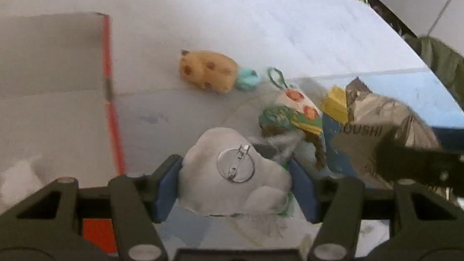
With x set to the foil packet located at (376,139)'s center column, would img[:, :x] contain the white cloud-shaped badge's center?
Yes.

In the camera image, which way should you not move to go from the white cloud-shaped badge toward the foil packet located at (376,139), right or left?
Left.

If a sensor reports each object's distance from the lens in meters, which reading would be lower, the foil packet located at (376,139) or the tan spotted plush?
The foil packet.

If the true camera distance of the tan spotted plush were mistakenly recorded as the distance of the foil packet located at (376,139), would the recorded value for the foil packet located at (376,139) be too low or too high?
Too high.

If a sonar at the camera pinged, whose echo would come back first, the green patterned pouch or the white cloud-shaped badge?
The white cloud-shaped badge.

